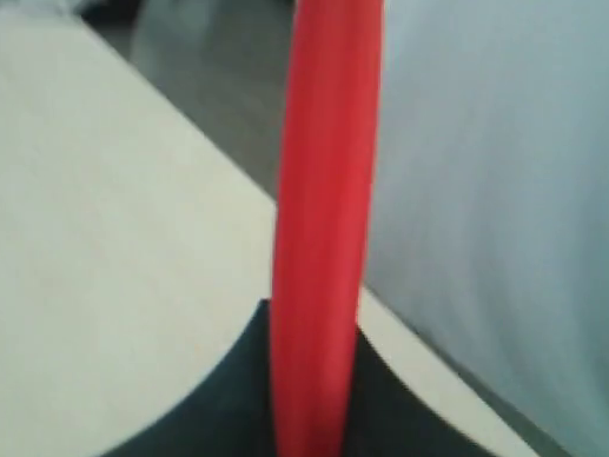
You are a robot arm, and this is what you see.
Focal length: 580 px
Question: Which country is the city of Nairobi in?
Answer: Kenya

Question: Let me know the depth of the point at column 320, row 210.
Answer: roughly 7.0 centimetres

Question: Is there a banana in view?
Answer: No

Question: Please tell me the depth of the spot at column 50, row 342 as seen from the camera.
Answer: roughly 41.1 centimetres

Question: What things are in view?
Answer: A long red object, a pale surface, a grayish backdrop and dark shapes at the bottom

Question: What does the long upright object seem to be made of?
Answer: It looks like smooth plastic or rubber, though the blur makes it hard to be sure.

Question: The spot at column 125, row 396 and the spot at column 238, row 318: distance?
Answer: roughly 12.6 centimetres

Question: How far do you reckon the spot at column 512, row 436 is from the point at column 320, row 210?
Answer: roughly 54.1 centimetres

